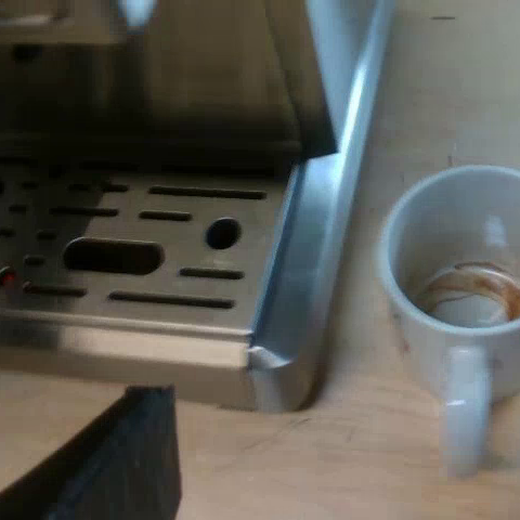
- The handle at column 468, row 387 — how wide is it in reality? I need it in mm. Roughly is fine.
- 18 mm.
